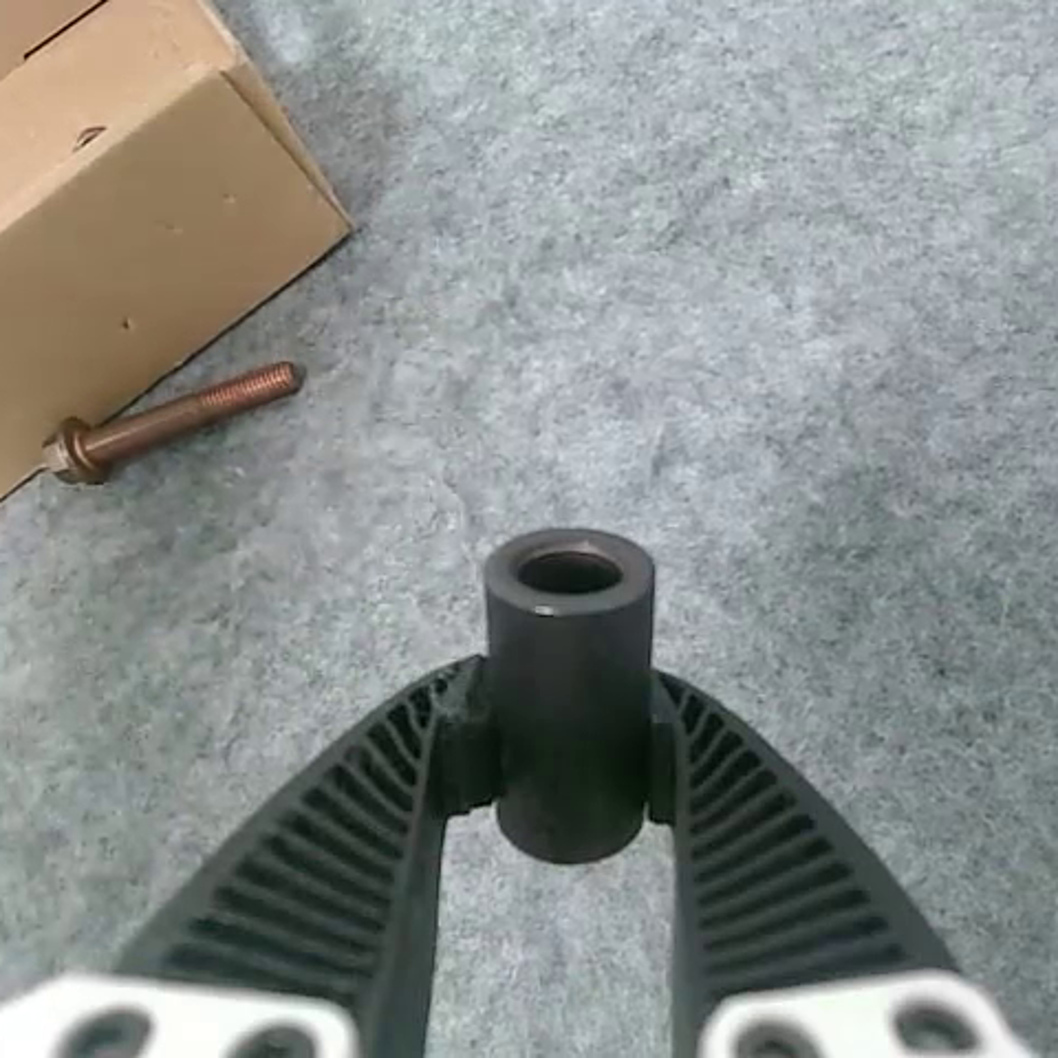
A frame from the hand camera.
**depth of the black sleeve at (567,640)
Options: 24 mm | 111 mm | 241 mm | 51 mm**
111 mm

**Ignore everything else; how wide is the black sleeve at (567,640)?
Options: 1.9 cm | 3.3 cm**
1.9 cm

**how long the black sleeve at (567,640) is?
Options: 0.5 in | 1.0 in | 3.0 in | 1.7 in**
1.7 in

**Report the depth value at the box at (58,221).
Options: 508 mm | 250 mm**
250 mm

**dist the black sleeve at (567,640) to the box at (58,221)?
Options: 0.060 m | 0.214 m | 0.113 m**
0.214 m

